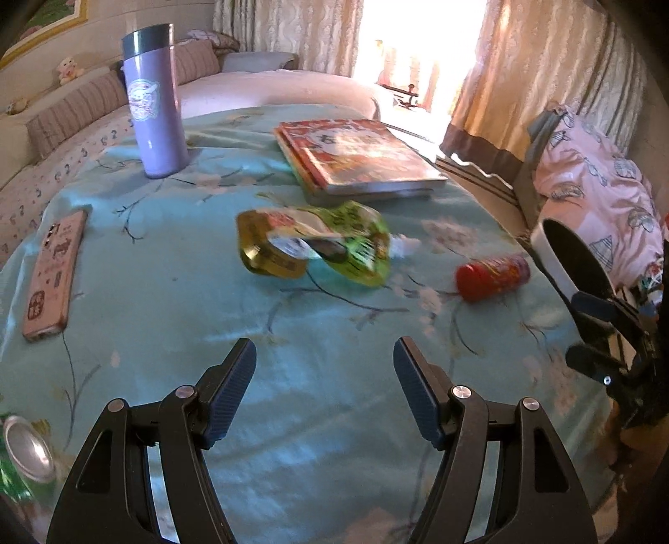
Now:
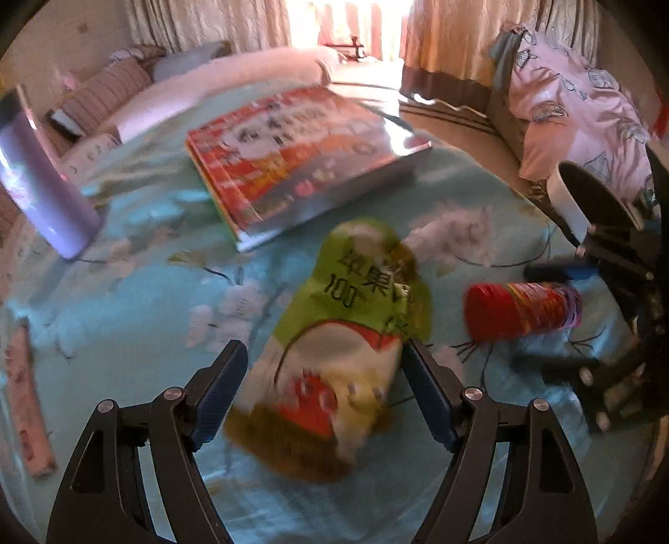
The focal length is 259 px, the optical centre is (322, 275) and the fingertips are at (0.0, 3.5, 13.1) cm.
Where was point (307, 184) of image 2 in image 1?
[365, 176]
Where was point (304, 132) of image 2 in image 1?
[365, 148]
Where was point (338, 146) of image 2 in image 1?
[386, 163]
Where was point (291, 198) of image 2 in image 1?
[355, 181]
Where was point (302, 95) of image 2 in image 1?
[366, 125]
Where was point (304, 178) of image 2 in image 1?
[363, 173]
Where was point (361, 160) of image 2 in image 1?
[399, 174]
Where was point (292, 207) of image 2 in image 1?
[355, 184]
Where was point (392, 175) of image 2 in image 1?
[416, 191]
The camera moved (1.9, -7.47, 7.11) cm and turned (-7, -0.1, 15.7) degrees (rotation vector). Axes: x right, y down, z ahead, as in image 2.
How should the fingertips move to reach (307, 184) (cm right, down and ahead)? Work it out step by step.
Match in image 1: (365, 176)
Lens distortion: too large to triangulate
Depth by eye ≈ 14.8 cm
Right of the camera ≈ -0.8 cm
Down from the camera ≈ -5.4 cm
Offset = (right, down, depth) − fingertips = (-0.8, -5.4, 14.8) − (0.0, 3.5, 13.1) = (-0.8, -8.9, 1.7) cm
Between the fingers? no
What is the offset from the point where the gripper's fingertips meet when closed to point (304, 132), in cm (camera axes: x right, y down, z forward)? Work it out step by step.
Match in image 1: (365, 148)
Lens distortion: too large to triangulate
Depth by eye ≈ 18.3 cm
Right of the camera ≈ -1.4 cm
Down from the camera ≈ -11.4 cm
Offset = (right, down, depth) − fingertips = (-1.4, -11.4, 18.3) − (0.0, 3.5, 13.1) = (-1.4, -14.9, 5.2) cm
Between the fingers? no
